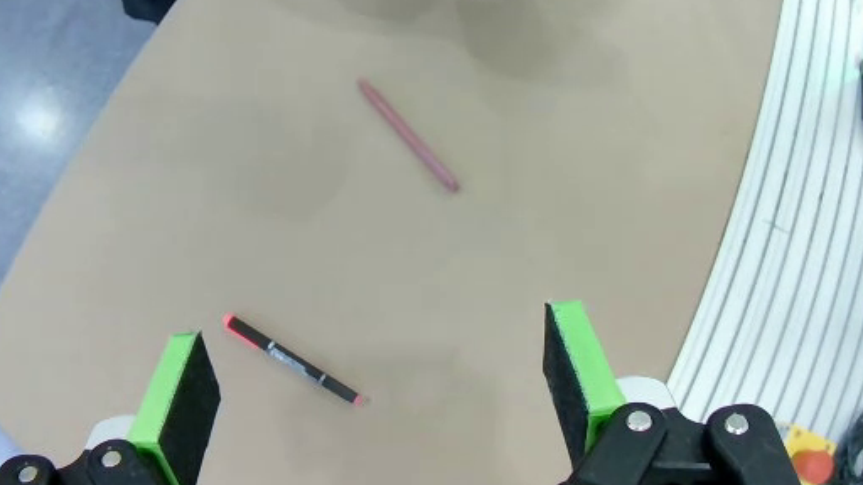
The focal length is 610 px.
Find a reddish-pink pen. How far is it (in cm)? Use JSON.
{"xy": [368, 90], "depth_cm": 57.8}
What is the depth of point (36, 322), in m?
0.543
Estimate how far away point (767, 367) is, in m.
0.566
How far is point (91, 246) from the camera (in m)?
0.564
